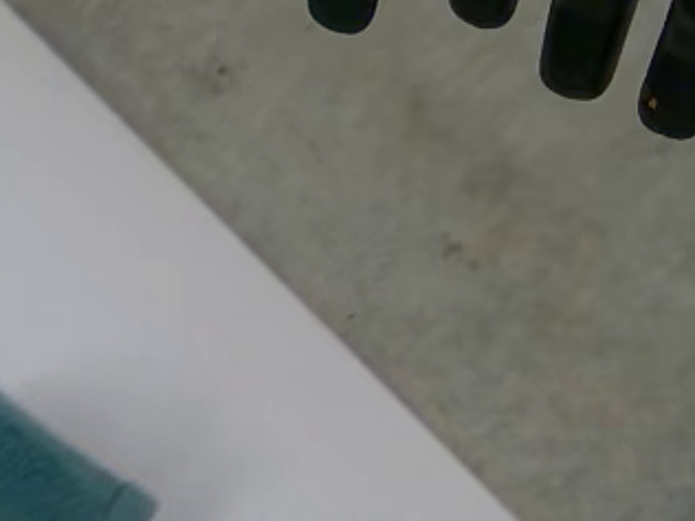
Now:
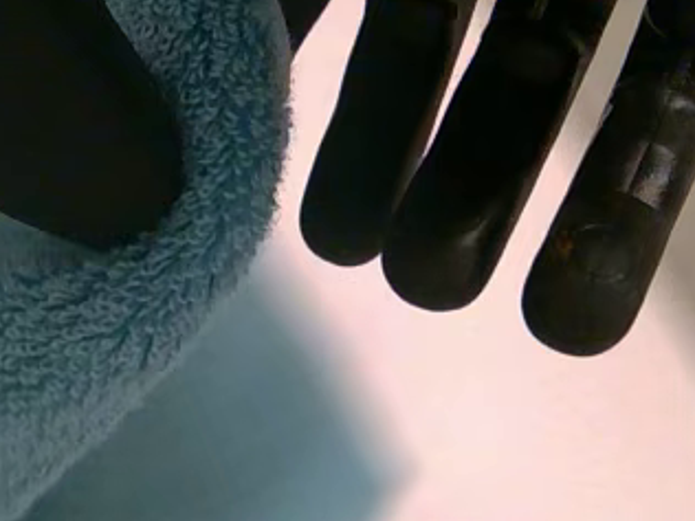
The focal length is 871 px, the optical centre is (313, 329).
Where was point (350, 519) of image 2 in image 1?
out of view
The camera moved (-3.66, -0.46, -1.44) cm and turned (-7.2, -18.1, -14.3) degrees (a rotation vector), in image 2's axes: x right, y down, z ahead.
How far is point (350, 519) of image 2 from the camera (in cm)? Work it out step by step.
Match in image 1: out of view, so can't triangulate
Depth ~ 28.9 cm
